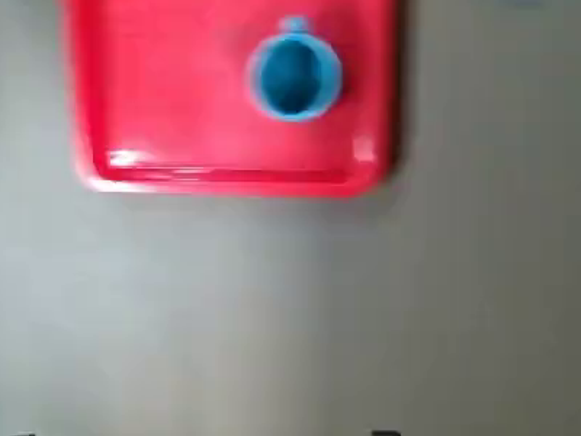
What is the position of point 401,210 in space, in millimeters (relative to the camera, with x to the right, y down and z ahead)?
(111, -7, 581)

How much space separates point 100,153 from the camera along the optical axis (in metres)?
0.625

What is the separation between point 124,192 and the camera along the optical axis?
25.33 inches

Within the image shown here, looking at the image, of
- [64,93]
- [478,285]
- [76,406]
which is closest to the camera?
[478,285]

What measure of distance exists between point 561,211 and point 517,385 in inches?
7.22

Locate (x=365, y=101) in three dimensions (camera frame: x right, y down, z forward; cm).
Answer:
(7.2, -11.4, 56.5)

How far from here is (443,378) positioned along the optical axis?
60.5 cm

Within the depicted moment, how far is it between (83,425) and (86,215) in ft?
0.951

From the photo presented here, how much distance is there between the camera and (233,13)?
1.895ft

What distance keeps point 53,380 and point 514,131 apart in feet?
2.060

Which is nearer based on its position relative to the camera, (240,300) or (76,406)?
(240,300)

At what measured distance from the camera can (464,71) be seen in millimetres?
544

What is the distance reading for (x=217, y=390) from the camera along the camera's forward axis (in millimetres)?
667

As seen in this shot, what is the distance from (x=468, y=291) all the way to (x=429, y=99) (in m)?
0.195

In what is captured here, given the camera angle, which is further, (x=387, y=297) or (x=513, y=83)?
(x=387, y=297)

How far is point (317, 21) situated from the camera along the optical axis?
562 mm

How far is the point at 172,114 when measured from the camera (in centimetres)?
61.1

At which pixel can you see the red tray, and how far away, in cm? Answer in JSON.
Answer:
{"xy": [231, 50], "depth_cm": 58.5}
